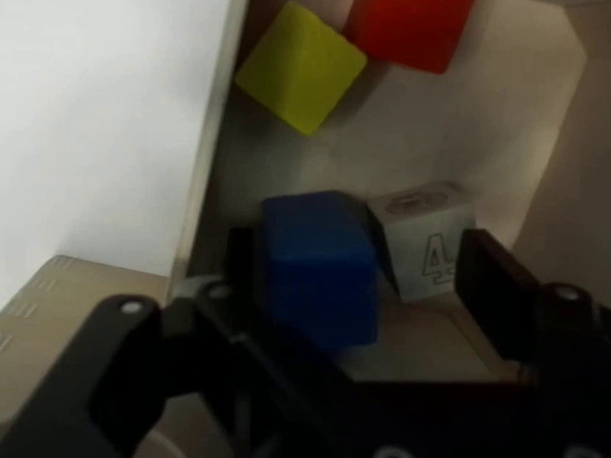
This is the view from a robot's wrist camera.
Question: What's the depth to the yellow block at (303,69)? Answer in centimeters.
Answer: 16.2

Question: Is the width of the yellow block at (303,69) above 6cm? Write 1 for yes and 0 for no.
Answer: 0

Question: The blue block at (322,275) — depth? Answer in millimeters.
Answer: 153

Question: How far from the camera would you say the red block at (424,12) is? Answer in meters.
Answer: 0.159

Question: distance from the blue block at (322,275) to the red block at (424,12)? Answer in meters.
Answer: 0.083

